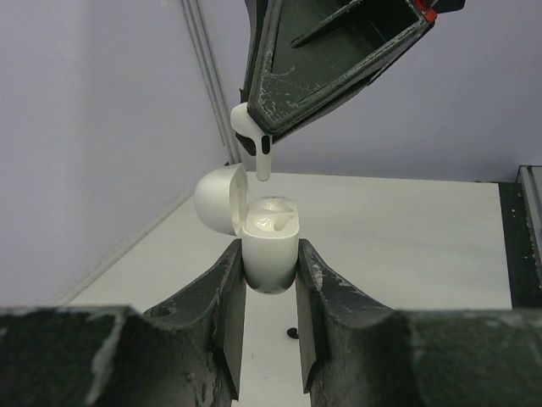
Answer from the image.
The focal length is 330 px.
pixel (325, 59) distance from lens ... 12.9 centimeters.
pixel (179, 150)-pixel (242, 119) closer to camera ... Pixel (242, 119).
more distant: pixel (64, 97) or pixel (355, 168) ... Pixel (355, 168).
